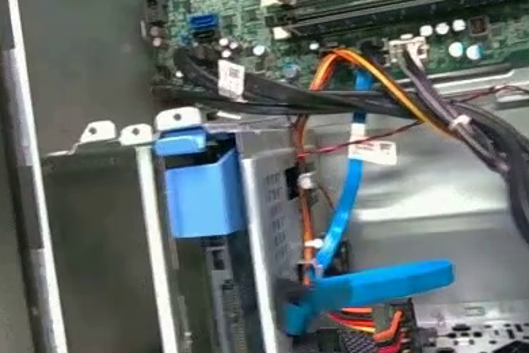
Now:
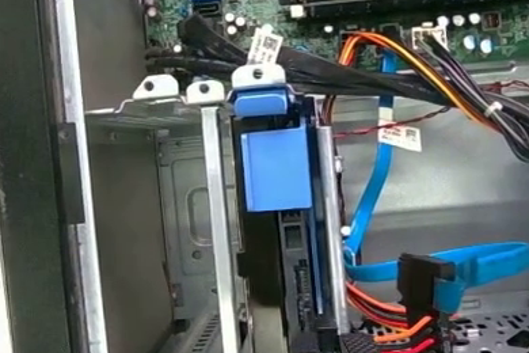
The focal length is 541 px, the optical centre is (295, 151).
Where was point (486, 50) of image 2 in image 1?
[474, 57]
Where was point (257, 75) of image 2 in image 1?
[177, 118]
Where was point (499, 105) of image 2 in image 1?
[466, 118]
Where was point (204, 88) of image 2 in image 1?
[135, 131]
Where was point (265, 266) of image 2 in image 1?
[197, 285]
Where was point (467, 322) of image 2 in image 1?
[465, 329]
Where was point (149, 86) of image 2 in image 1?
[93, 130]
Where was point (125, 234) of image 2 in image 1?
[125, 246]
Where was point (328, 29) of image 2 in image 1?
[314, 46]
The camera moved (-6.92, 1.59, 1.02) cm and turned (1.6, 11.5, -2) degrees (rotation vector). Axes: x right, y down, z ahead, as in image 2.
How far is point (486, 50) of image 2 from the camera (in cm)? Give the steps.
In image 1: (474, 57)
Lens distortion: small
Corrected for the turn = (474, 57) rotated by (-1.6, -11.5, 2) degrees = (362, 80)
Disparity in x = 362 − 486 = -124 px
Pixels from centre = 362 − 295 = 67 px
Depth = (focal length × move right − pixels from centre × move ahead) ÷ disparity = (541 × (-6.92) − 67 × 1.02) ÷ (-124) = (-3743.72 − 68.34) ÷ (-124) = -3812.06 ÷ (-124) = 30.7 cm
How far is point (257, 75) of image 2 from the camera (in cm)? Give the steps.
In image 1: (177, 118)
Lens distortion: small
Corrected for the turn = (177, 118) rotated by (-1.6, -11.5, 2) degrees = (58, 125)
Disparity in x = 58 − 257 = -199 px
Pixels from centre = 58 − 295 = -237 px
Depth = (focal length × move right − pixels from centre × move ahead) ÷ disparity = (541 × (-6.92) − (-237) × 1.02) ÷ (-199) = (-3743.72 − (-241.74)) ÷ (-199) = -3501.98 ÷ (-199) = 17.6 cm
